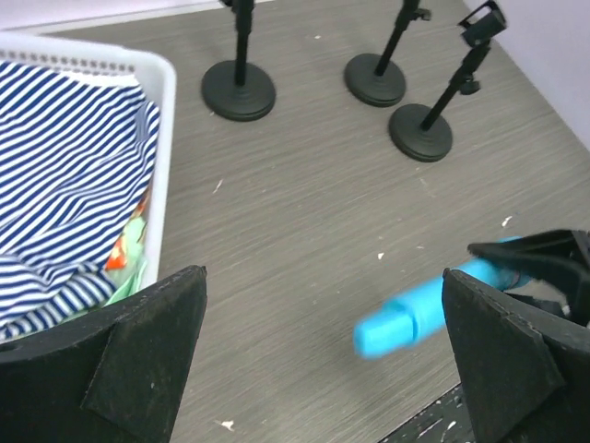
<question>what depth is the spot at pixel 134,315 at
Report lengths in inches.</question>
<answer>3.8</answer>
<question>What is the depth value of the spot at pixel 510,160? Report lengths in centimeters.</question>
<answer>66.3</answer>
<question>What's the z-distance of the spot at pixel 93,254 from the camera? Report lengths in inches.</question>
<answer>16.7</answer>
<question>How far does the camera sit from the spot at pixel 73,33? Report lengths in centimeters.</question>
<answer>61.8</answer>
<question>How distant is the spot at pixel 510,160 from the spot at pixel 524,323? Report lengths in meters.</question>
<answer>0.676</answer>
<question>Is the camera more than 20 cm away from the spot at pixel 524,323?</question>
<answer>no</answer>
